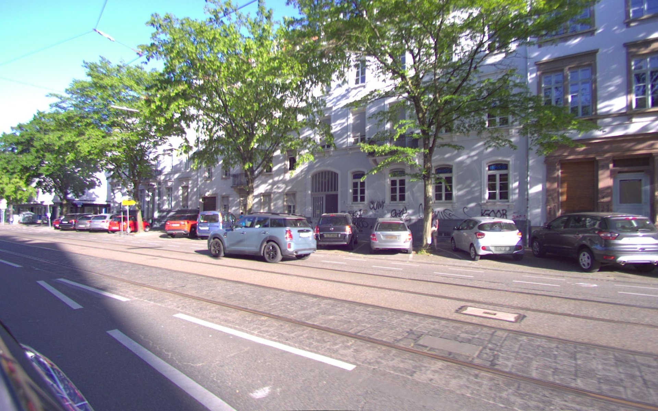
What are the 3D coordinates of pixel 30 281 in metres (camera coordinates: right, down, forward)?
(-6.37, 1.64, 7.43)

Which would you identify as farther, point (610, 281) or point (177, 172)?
point (177, 172)

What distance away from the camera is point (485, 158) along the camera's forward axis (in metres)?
17.2

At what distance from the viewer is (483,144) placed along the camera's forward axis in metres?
17.3

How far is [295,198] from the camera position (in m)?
24.5

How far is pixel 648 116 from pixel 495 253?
29.5ft

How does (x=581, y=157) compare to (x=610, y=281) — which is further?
(x=581, y=157)

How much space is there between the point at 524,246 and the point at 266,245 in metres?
8.72

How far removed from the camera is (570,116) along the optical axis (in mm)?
11142

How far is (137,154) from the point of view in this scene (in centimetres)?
2639

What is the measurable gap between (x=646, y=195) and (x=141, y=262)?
19405mm

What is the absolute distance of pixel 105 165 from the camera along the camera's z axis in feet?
98.5

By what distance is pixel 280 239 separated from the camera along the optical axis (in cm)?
1065

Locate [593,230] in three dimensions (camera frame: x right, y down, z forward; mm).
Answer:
(7820, 739, 9925)

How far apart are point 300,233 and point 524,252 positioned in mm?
7687

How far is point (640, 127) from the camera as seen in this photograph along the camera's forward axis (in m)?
13.8

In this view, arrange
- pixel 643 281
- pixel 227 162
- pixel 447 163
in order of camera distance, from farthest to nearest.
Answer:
pixel 227 162
pixel 447 163
pixel 643 281

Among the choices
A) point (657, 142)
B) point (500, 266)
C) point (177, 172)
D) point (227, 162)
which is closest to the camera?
point (500, 266)

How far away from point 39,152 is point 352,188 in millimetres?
31831

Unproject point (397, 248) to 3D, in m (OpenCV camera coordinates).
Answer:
(2.84, 1.66, 13.18)

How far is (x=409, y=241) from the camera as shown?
44.5ft

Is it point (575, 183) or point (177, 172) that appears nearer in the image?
point (575, 183)

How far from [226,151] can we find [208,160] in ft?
4.46
